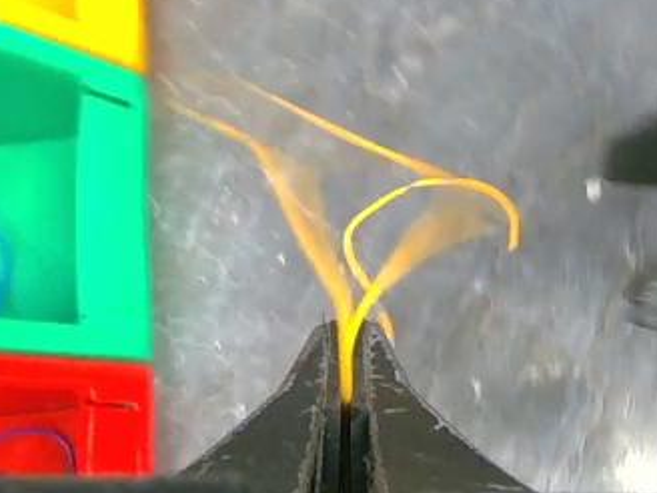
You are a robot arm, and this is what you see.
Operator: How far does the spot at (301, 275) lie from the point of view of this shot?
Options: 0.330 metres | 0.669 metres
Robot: 0.330 metres
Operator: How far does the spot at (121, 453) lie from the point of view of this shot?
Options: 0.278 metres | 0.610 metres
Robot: 0.278 metres
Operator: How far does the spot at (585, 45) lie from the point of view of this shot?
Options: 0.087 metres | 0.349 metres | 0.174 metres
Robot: 0.349 metres
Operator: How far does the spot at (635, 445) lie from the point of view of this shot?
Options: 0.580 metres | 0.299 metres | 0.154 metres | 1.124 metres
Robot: 0.299 metres
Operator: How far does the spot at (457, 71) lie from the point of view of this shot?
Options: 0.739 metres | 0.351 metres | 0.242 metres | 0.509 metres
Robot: 0.351 metres
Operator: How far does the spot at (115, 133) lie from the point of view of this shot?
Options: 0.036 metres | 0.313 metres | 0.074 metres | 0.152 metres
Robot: 0.313 metres
